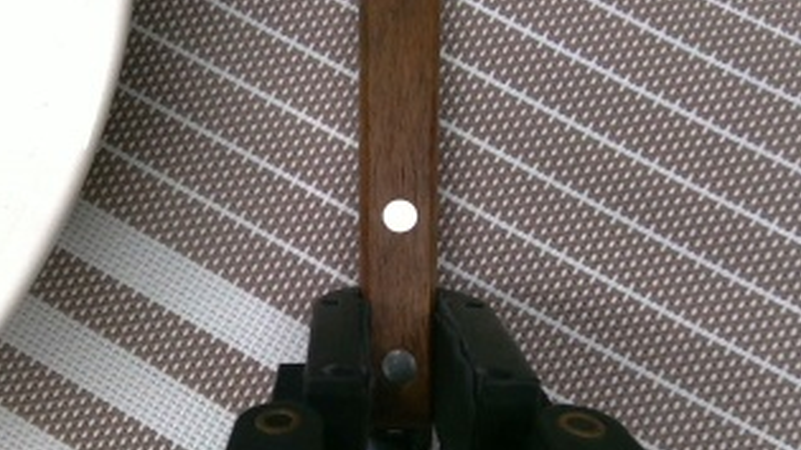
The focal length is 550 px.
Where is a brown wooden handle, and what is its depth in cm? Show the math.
Location: (400, 75)
Opposite edges: (361, 206), (435, 207)
Span in the image = √((435 - 361)² + (207 - 206)²) = 74 px
True span ≈ 1.2 cm
Depth = focal length × true span / span in the image = 550 × 1.2 / 74 = 8.9 cm
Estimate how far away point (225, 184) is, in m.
0.115
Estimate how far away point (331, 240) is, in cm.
11.4
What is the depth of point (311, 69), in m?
0.117
